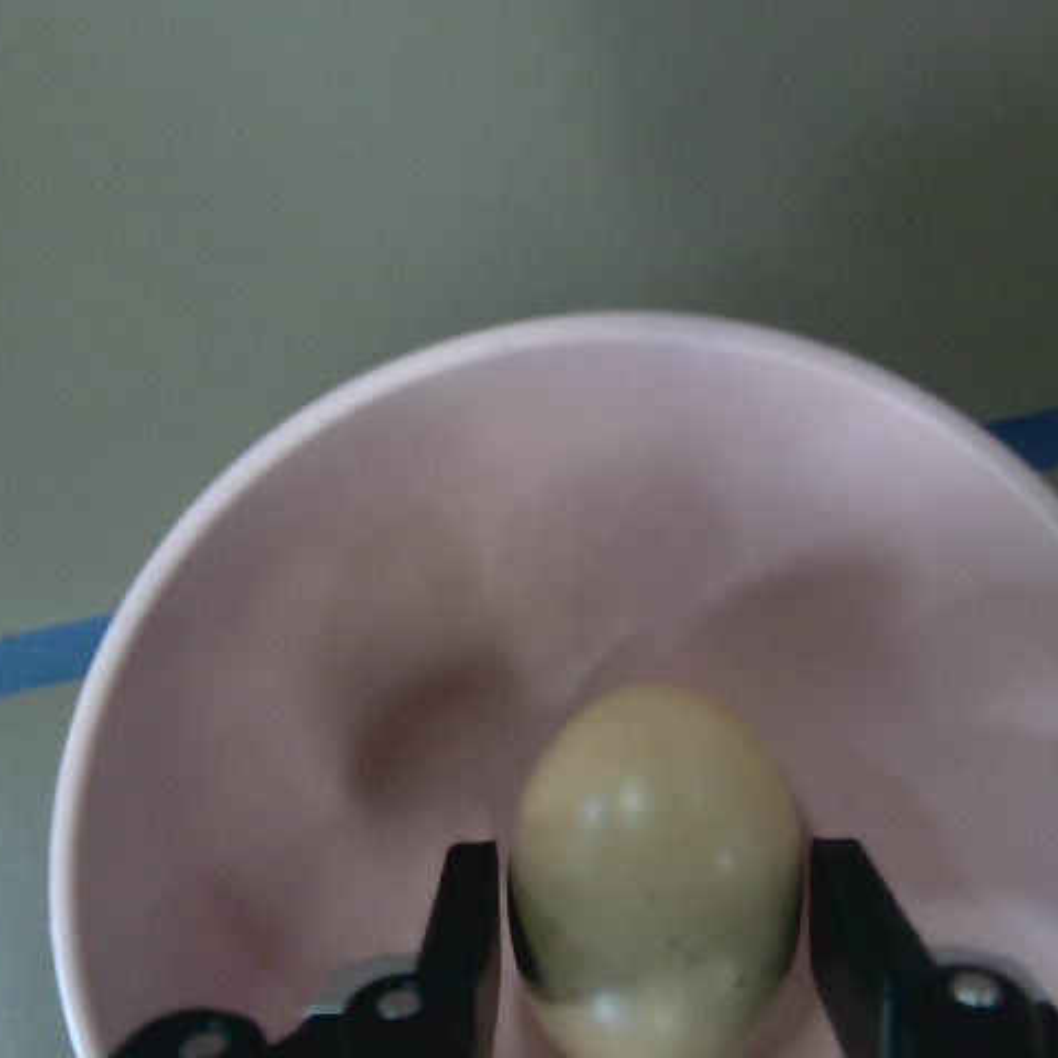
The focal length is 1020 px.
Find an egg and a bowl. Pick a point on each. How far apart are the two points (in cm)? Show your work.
Egg: at (657, 832), depth ≈ 13.5 cm
Bowl: at (538, 516), depth ≈ 14.9 cm
Gap in the image plane ≈ 4.5 cm
Depth gap = 14.9 - 13.5 = 1.4 cm
Straight-line distance = √(gap in the image plane² + depth gap²) = √(4.5² + 1.4²) = 4.7 cm
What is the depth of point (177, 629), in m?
0.124
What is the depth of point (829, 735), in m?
0.161
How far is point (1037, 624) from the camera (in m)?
0.135
